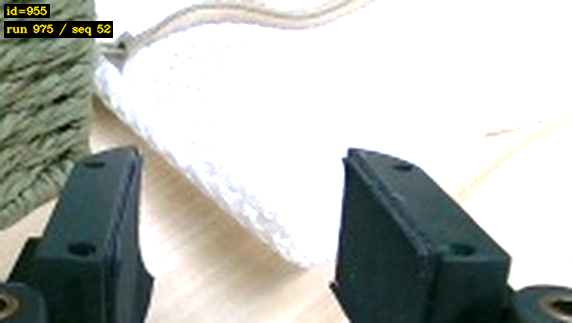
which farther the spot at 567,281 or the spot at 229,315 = The spot at 567,281
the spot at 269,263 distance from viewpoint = 172 millimeters
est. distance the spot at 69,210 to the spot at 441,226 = 48 millimeters
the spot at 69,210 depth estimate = 86 millimeters
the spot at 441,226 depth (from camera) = 88 millimeters
